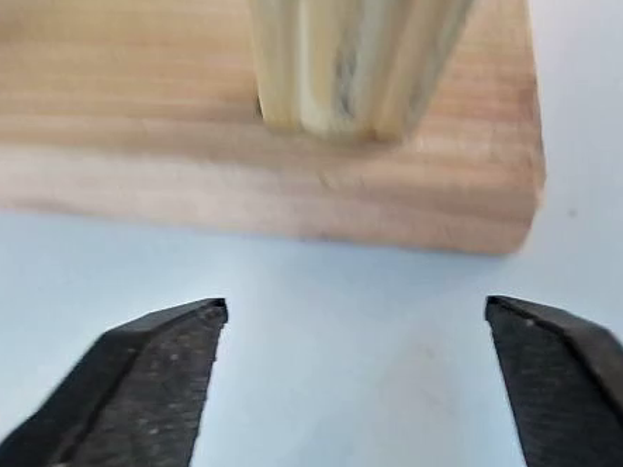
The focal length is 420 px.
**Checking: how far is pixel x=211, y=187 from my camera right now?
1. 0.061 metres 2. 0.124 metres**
2

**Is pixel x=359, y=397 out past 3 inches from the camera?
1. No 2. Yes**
2

